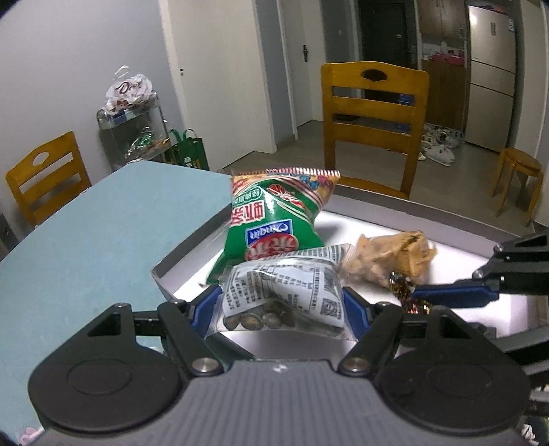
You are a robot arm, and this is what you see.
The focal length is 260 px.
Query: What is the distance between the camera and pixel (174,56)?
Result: ~127.7 cm
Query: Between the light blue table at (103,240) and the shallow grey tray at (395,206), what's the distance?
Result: ~38.6 cm
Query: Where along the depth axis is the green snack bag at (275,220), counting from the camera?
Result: ~18.1 cm
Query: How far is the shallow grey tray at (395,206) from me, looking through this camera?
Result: ~23.5 cm
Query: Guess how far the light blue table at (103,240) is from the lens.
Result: ~31.2 cm
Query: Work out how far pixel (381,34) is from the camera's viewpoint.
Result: ~257.2 cm
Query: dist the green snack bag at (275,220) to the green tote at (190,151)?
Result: ~151.0 cm
